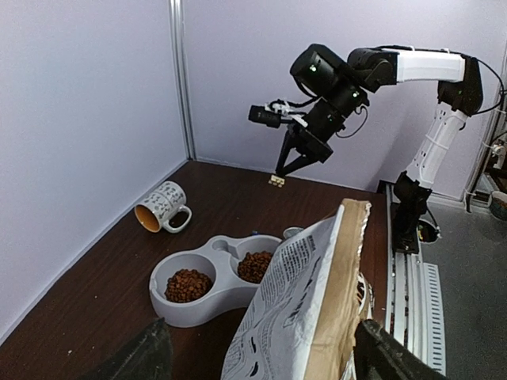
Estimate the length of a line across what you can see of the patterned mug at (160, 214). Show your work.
Physical size ≈ 13.6 cm
Edge pixels: (145, 228), (185, 195)
Size in pixels = √((185 - 145)² + (228 - 195)²) = 52 px
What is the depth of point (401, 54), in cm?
35.4
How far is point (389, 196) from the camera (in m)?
0.76
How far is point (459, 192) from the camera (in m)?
0.72
